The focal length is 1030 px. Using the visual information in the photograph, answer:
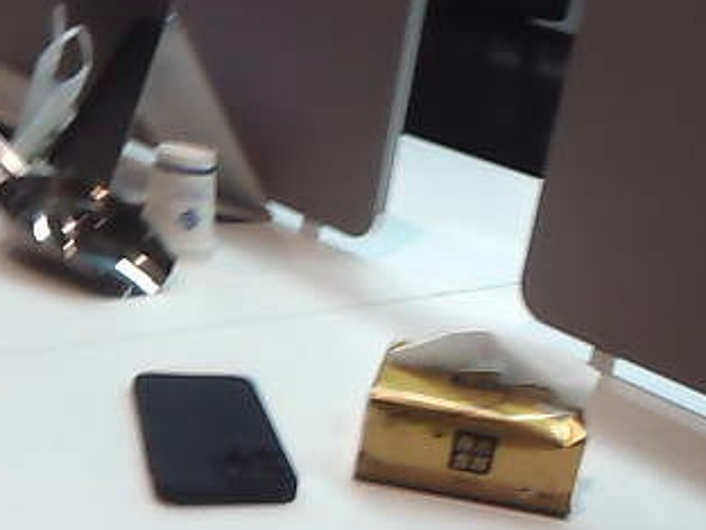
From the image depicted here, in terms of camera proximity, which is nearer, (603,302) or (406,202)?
(603,302)

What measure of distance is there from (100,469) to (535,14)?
1.70 metres

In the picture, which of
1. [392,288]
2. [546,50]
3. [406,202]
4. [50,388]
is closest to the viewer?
[50,388]

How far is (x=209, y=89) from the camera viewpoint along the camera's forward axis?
1.12 m

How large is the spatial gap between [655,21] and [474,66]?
4.395 ft

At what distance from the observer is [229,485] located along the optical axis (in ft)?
1.88

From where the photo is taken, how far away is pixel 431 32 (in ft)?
7.14

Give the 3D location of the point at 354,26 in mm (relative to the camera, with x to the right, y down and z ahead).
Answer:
(2, -240, 1063)

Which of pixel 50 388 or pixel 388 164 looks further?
pixel 388 164

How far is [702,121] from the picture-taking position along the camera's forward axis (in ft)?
2.58

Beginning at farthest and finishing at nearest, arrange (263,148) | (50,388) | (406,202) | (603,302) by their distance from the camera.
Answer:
(406,202), (263,148), (603,302), (50,388)

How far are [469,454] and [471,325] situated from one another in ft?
1.16

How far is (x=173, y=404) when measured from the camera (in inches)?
26.09

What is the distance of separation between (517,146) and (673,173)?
1.31 meters

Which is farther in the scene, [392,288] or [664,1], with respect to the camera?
[392,288]

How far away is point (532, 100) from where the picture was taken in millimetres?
2077

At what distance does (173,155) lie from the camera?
0.99 meters

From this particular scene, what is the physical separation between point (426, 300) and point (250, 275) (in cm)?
17.1

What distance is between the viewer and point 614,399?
822mm

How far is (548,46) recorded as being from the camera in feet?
6.76

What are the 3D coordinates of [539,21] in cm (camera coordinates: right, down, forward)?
(37.9, -49.2, 209.7)

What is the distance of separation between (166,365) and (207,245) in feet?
0.94

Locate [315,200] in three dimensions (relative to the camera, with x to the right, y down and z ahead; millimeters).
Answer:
(-40, -69, 1128)
